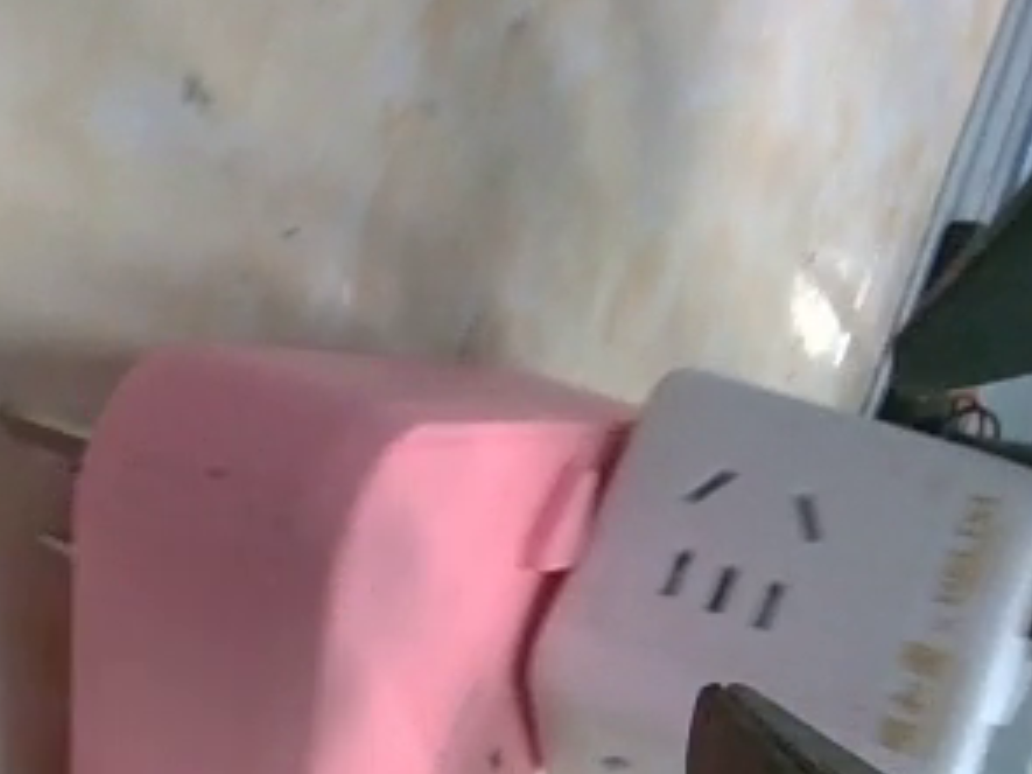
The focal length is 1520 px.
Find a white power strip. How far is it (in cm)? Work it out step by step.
Position in the image: (816, 555)
Opposite edges: (573, 573), (1017, 700)
Size in the image = √((1017 - 573)² + (700 - 573)²) = 462 px
Actual size ≈ 5.9 cm
Distance = focal length · actual size / size in the image = 1520 · 5.9 / 462 = 19.4 cm
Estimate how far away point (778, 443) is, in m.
0.210
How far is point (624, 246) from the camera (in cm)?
30.3
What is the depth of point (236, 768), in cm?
16.2
